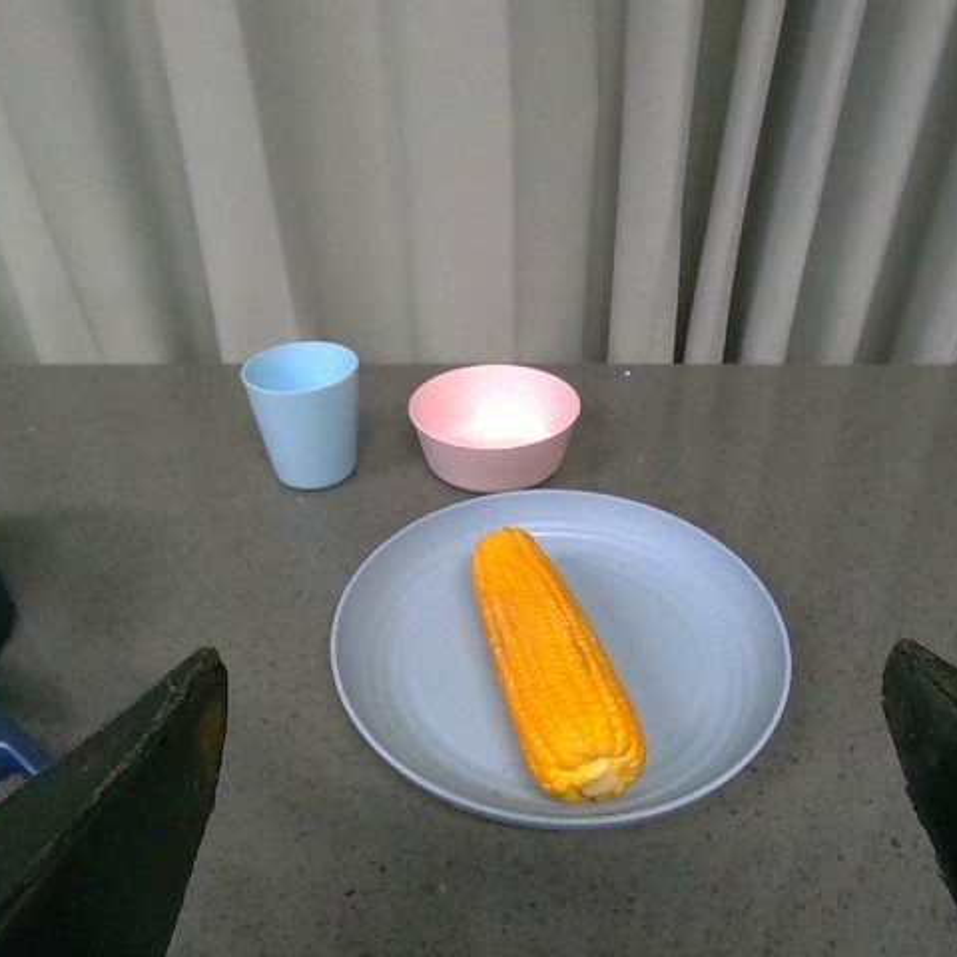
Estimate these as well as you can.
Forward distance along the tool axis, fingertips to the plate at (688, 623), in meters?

Roughly 0.263 m.

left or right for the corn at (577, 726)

I'm going with right.

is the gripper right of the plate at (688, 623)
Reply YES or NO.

NO

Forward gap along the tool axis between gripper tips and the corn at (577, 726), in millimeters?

161 mm more.

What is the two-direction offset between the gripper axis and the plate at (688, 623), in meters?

The gripper should go 0.101 m right and 0.212 m down.

